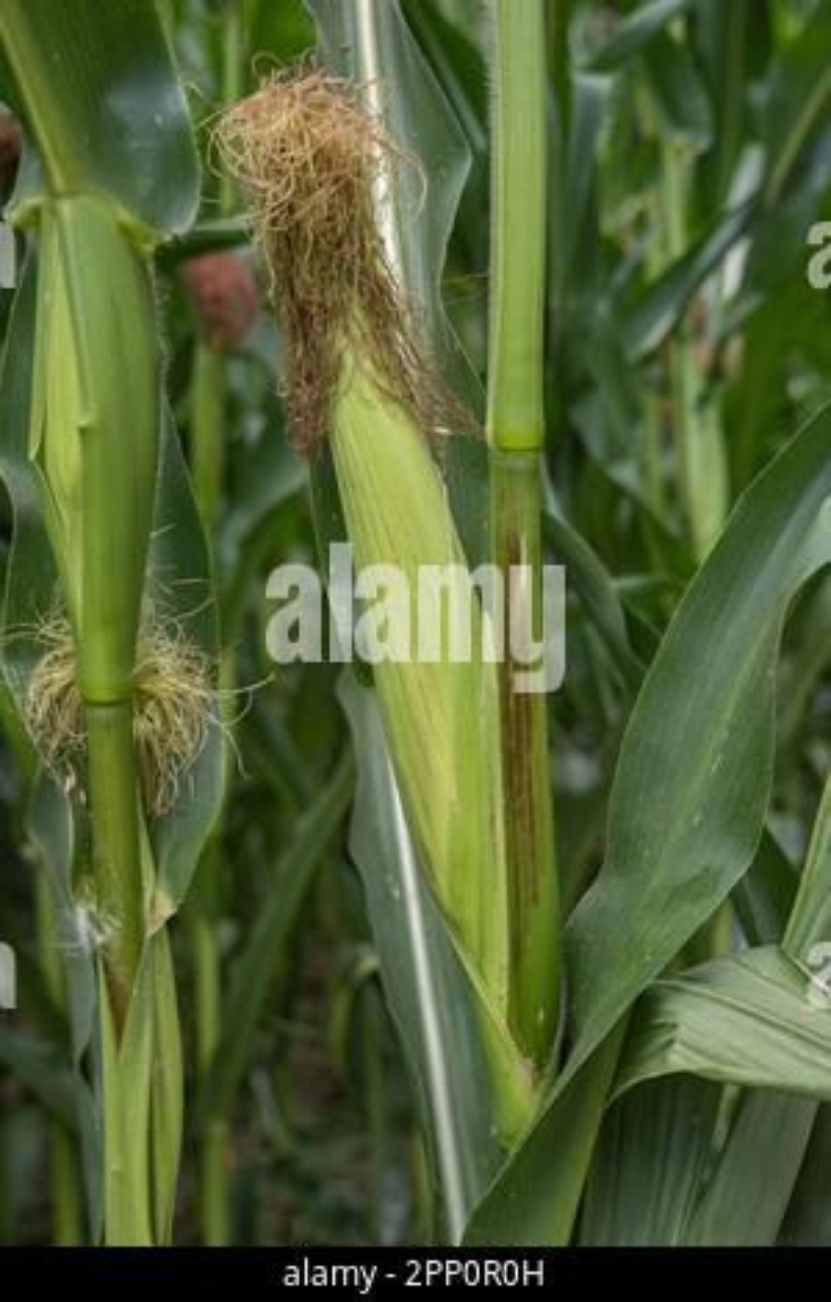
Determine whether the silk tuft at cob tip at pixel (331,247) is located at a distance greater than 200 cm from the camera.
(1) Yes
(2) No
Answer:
2
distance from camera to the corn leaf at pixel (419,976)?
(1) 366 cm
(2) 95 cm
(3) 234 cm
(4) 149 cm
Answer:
2
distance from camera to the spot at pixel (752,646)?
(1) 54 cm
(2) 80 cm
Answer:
2
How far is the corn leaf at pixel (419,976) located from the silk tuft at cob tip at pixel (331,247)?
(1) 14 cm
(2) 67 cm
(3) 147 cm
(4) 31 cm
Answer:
4
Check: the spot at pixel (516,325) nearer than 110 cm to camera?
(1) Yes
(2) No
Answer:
1
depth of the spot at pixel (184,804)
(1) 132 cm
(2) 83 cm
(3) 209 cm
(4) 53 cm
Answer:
2
